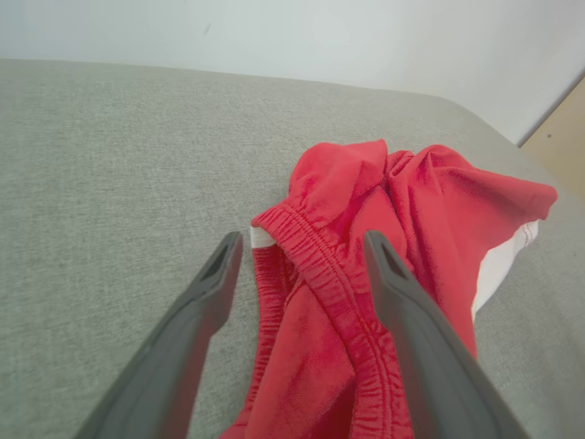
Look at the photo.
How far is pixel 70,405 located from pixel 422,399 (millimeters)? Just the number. 131
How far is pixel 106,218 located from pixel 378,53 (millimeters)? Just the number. 628
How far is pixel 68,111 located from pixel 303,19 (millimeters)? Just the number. 431
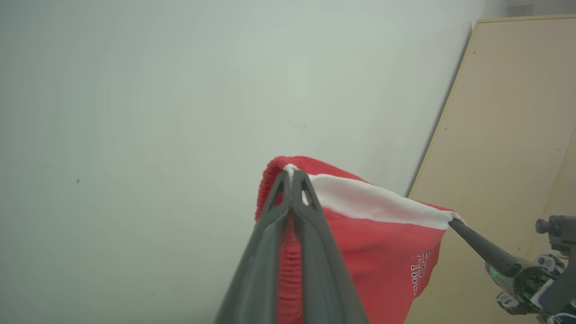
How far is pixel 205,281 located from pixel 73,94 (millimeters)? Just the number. 508
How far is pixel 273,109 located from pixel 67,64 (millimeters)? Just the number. 415
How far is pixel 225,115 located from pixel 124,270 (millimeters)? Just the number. 401
